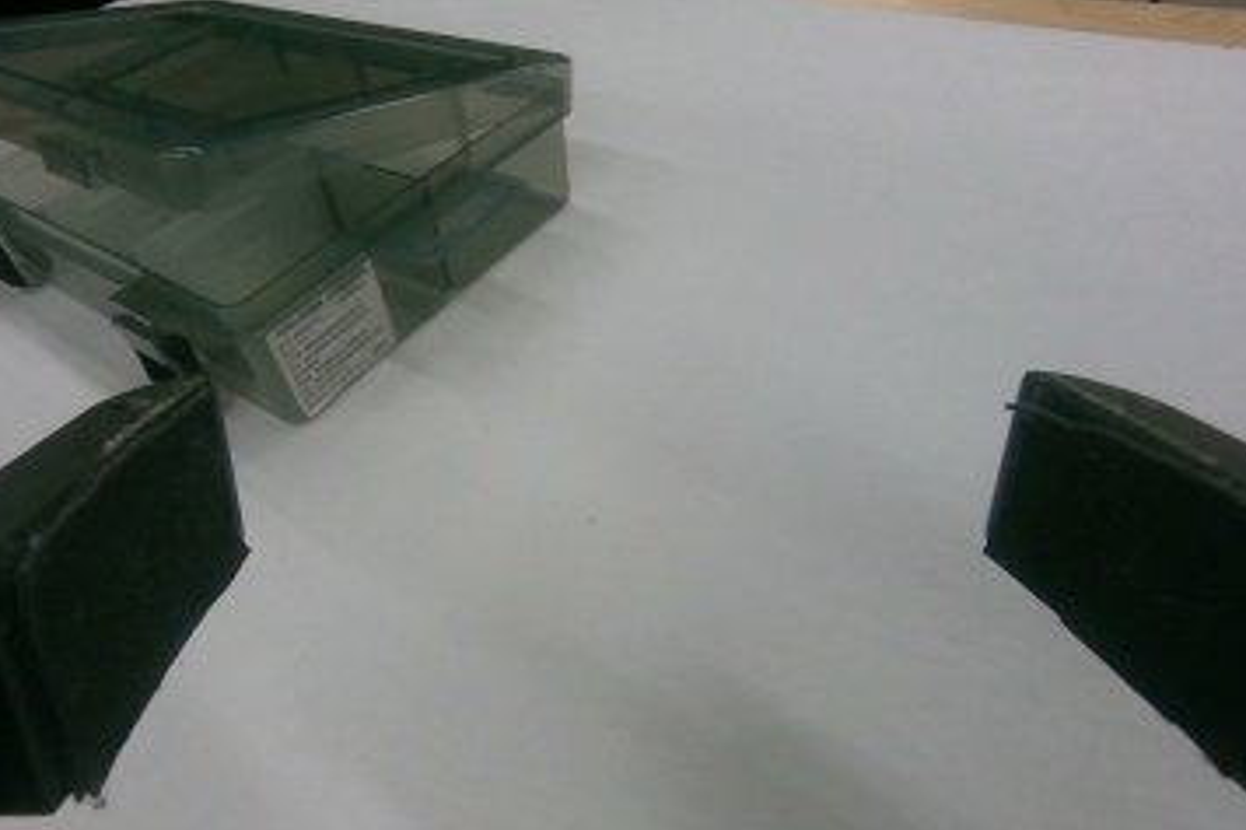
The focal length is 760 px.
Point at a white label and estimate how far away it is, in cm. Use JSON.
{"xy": [330, 337], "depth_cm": 19.6}
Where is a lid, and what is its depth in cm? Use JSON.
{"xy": [131, 75], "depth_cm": 29.8}
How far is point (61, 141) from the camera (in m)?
0.19
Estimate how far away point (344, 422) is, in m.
0.20
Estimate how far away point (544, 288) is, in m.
0.23
